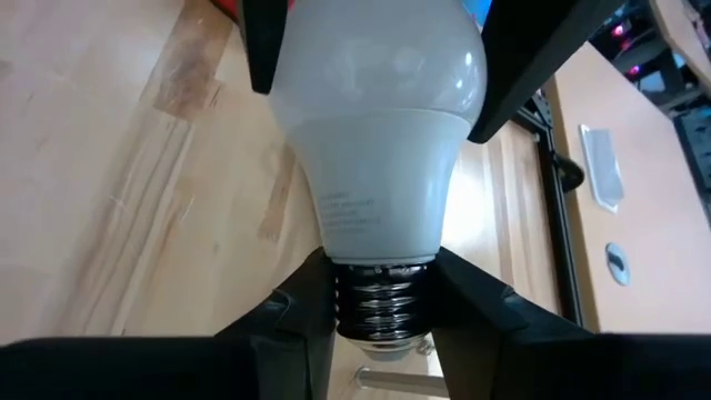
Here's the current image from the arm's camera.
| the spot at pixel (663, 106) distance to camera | 2838 mm |
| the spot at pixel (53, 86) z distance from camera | 258 mm |
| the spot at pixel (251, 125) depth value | 337 mm |
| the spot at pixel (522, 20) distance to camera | 95 mm |
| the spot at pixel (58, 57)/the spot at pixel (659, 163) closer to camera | The spot at pixel (58, 57) |
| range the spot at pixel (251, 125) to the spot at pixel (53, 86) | 145 mm |
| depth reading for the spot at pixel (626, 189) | 778 mm |
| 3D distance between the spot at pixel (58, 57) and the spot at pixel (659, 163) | 1262 mm |
